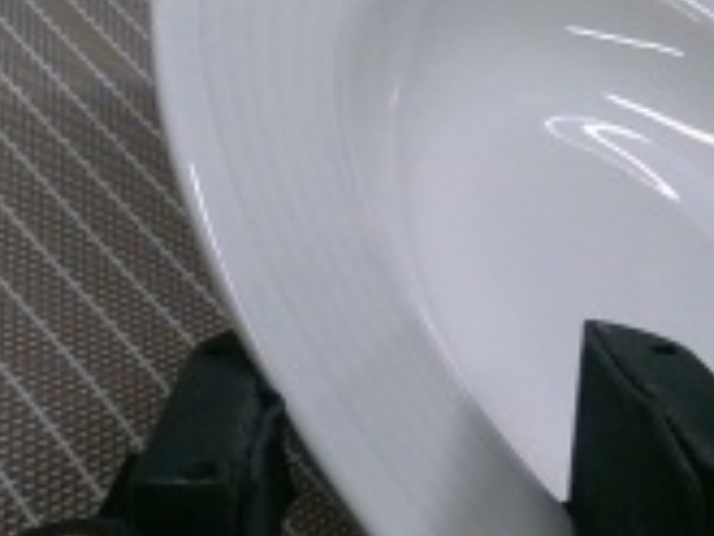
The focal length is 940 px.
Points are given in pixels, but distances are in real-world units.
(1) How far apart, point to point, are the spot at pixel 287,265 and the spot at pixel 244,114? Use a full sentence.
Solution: The real-world distance between the spot at pixel 287,265 and the spot at pixel 244,114 is approximately 2.2 cm.
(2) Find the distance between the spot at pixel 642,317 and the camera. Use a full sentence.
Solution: The z-distance from the camera to the spot at pixel 642,317 is 18.2 cm.
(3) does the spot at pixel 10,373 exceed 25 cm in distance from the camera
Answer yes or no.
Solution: no
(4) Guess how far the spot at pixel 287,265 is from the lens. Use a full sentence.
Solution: From the look of it, the spot at pixel 287,265 is 9.9 cm from the camera.
